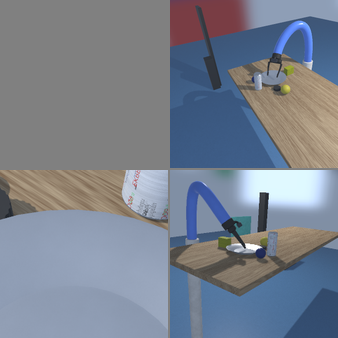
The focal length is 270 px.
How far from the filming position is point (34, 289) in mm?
162

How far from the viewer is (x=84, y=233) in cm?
17.5

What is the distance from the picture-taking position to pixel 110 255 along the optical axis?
0.17 m

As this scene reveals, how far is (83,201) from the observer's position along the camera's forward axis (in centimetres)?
22.2

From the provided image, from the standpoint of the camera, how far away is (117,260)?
17.1 cm

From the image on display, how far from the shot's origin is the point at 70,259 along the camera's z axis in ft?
0.56

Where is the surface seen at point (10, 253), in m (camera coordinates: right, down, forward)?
(-0.045, -0.001, 0.166)

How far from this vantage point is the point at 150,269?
0.546 ft

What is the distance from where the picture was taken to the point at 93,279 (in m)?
0.17

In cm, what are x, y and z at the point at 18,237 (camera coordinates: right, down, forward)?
(-4.1, -1.0, 16.9)

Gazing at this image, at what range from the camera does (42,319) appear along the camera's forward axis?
15.1 cm

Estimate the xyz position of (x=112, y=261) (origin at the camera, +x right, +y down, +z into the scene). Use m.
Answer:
(0.018, 0.005, 0.171)
